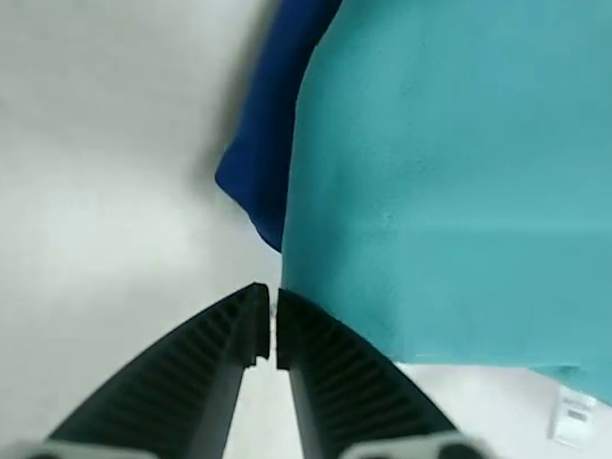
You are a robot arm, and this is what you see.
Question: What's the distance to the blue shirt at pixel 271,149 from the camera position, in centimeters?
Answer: It's 13.1 cm away.

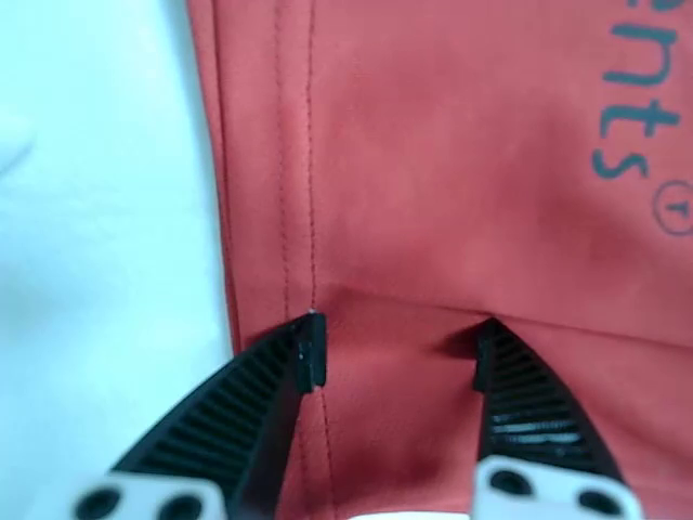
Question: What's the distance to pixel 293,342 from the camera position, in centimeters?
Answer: It's 11.0 cm away.

